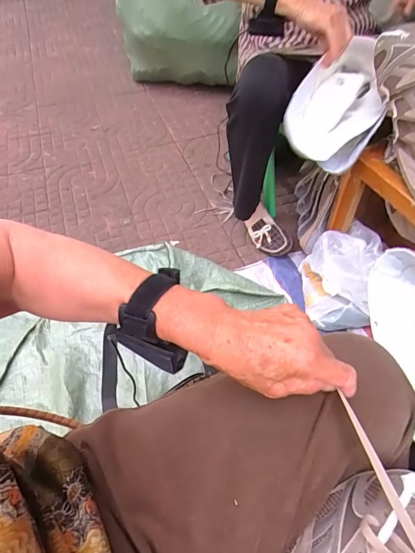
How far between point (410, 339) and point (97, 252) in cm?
37.3

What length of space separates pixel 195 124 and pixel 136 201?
49.5 centimetres

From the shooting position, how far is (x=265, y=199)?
1097mm

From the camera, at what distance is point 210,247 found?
1.027m

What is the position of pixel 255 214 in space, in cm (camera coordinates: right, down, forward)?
(12.7, -16.3, 97.0)

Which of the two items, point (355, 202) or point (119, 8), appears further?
point (119, 8)

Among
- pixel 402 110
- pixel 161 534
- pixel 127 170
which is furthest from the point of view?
pixel 127 170

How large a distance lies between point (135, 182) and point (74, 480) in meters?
1.051

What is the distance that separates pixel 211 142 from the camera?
1318 mm

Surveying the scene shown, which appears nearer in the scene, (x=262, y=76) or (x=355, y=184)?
(x=262, y=76)

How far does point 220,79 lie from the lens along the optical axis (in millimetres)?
1412

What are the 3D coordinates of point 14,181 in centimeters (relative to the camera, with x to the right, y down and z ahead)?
(-65.5, -32.2, 124.2)

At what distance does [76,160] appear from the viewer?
50.97 inches

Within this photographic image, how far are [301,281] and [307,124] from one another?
368 mm

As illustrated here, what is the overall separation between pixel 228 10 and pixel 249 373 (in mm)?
1260

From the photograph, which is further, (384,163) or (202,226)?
(202,226)

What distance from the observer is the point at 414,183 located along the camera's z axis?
0.649 meters

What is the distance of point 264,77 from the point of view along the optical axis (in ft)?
2.075

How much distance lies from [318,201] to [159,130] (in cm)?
74.8

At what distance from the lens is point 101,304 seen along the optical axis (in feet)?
1.026

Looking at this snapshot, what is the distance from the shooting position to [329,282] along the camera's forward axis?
0.819m

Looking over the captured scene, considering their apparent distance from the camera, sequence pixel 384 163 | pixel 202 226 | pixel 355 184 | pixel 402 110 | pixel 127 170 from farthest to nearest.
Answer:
pixel 127 170 > pixel 202 226 > pixel 355 184 > pixel 384 163 > pixel 402 110

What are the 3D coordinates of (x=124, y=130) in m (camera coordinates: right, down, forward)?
(-0.317, -0.561, 1.402)
